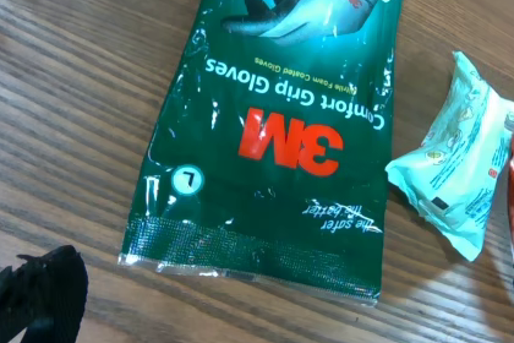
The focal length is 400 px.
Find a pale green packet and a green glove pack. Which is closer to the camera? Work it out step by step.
Pale green packet: pixel (446, 174), depth ~ 24.3 cm
Green glove pack: pixel (261, 200), depth ~ 21.2 cm
Depths: 21.2 < 24.3
Closer: green glove pack
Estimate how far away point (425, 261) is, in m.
0.26
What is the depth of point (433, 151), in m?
0.25
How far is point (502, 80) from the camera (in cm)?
32.6
